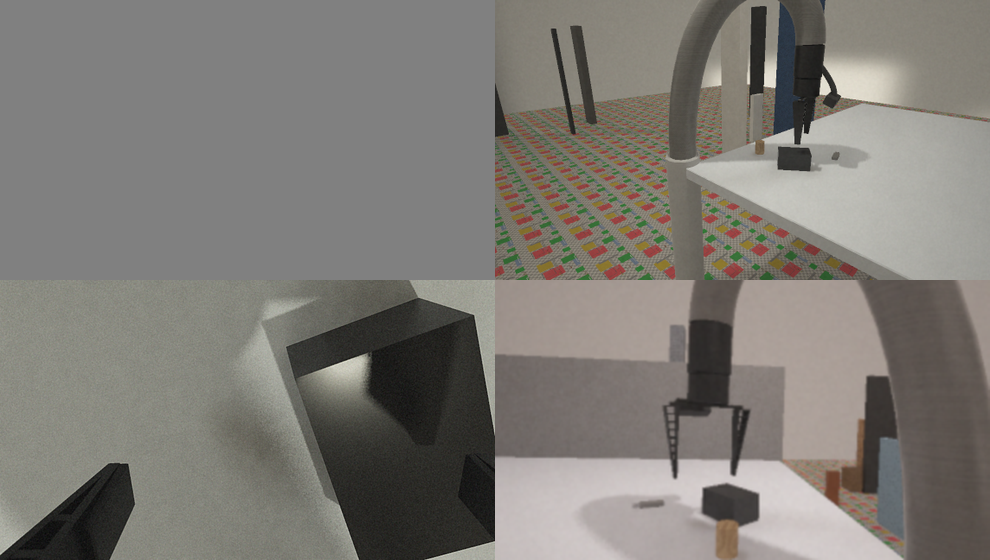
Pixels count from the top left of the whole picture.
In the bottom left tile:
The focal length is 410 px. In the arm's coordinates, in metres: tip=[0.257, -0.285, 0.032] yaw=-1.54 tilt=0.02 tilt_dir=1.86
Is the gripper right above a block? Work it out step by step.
Block: pixel (399, 426)
Spot straight below the gripper: (282, 397)
Offset right in the picture ≈ 0.035 m
Offset up in the picture ≈ 0.005 m (as if seen from straight overhead; perspective puts the point's pixel below the landing spot)
Picture right, in the arm's axes = (cos(yaw), sin(yaw)) = (cos(-1.54), sin(-1.54)) = (0.031, -1.000)
Picture up, in the arm's axes = (-sin(yaw), cos(yaw)) = (1.000, 0.031)
Move = offset right * picture right + offset up * picture up = 0.035 * (0.031, -1.000) + 0.005 * (1.000, 0.031) = (0.006, -0.035) m
Target = tip + move = (0.257, -0.285) + (0.006, -0.035) = (0.263, -0.320) m
Distance to move = sqrt(0.006^2 + (-0.035)^2) = 0.036 m
Lined up (within 0.02 m)? 0.036 >= 0.02, so no
